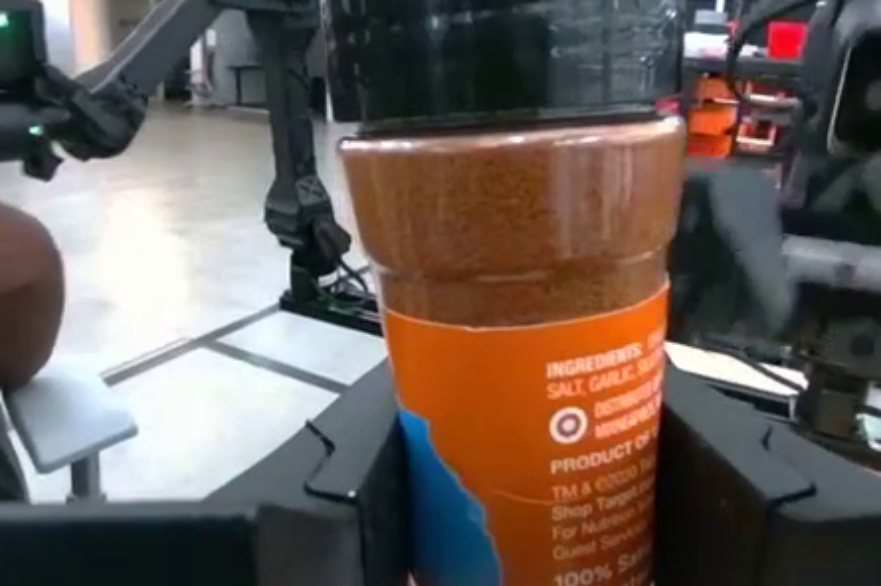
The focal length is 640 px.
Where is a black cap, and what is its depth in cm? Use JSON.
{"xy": [503, 2], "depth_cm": 6.4}
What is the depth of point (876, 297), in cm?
20.9
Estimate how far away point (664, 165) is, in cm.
7.1
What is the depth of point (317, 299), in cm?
82.3
